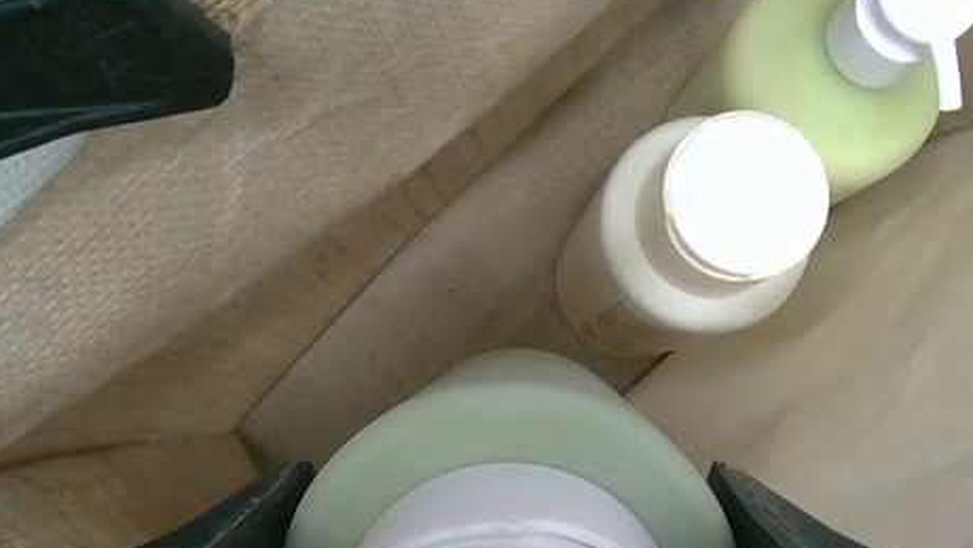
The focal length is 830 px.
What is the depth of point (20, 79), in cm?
12.3
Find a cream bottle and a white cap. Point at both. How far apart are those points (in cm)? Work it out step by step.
Cream bottle: pixel (699, 229), depth ≈ 21.9 cm
White cap: pixel (921, 1), depth ≈ 21.6 cm
Difference in the image plane ≈ 8.3 cm
Depth difference = 21.9 - 21.6 = 0.3 cm
Distance = √(difference in the image plane² + depth difference²) = √(8.3² + 0.3²) = 8.3 cm
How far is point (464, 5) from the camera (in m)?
0.18
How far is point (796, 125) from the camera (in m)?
0.26
